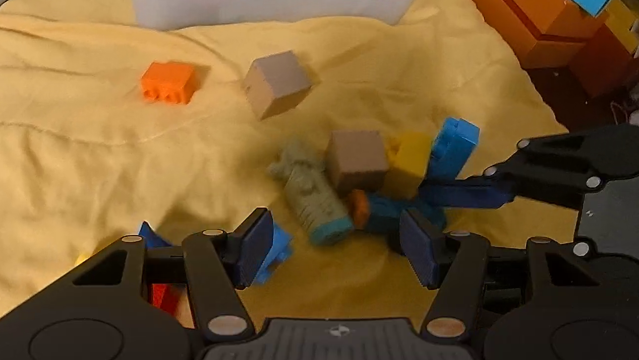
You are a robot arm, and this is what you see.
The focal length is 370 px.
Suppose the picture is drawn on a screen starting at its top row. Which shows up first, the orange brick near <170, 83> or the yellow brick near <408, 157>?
the orange brick
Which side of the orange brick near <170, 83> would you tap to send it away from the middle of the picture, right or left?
right
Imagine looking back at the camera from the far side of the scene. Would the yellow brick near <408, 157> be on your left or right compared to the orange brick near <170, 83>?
left
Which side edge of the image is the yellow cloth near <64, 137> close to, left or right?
left
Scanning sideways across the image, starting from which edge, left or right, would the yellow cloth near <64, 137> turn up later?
right
